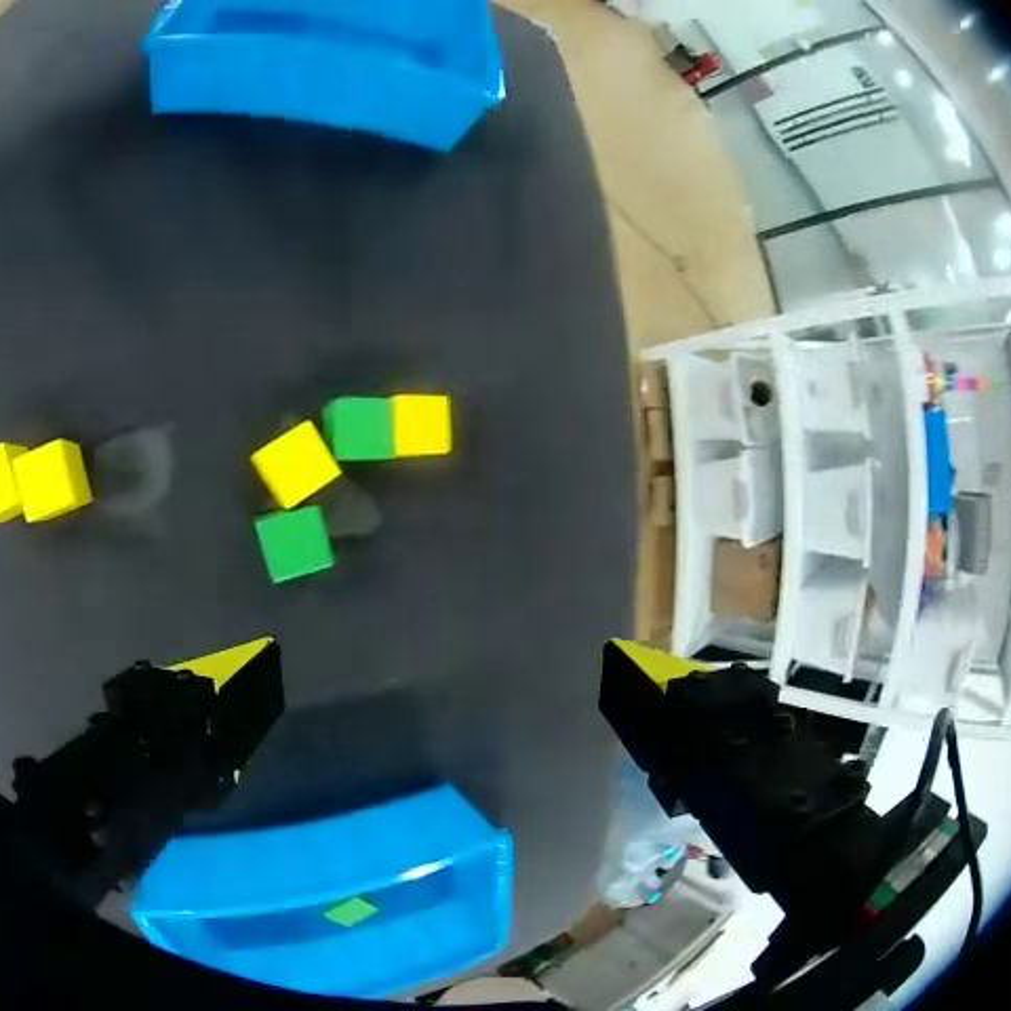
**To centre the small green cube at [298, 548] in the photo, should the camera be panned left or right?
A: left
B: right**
A

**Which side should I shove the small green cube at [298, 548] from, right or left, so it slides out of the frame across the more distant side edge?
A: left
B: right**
A

